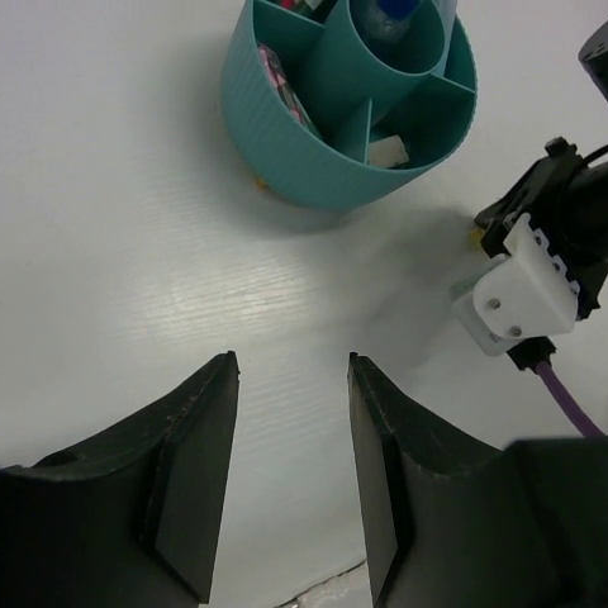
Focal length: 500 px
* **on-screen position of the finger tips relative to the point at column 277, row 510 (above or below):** Above
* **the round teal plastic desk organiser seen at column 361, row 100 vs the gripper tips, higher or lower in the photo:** Higher
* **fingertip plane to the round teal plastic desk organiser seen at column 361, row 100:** 19 cm
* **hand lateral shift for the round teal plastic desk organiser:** Right 4 cm
